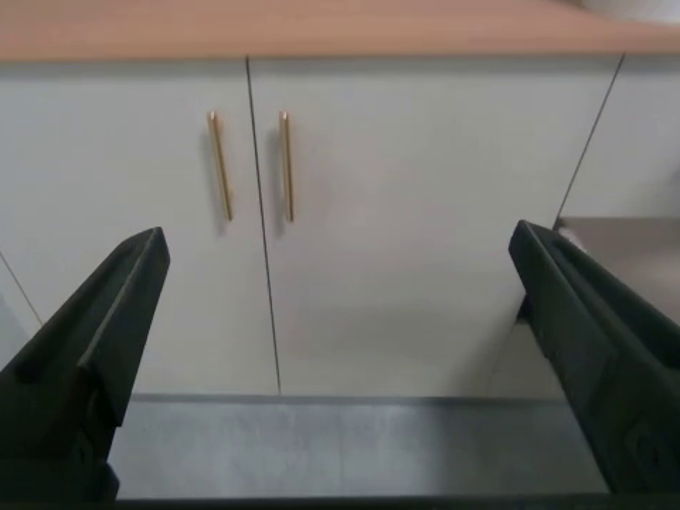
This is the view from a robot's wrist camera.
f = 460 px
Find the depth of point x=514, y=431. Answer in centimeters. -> About 94.4 cm
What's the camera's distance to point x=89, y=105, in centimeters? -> About 49.1 cm
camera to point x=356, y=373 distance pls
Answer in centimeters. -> About 83.8 cm
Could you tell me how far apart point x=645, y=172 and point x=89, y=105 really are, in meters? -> About 0.651 m
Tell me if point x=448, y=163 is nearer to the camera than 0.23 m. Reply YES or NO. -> NO
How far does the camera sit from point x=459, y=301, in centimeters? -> About 72.4 cm
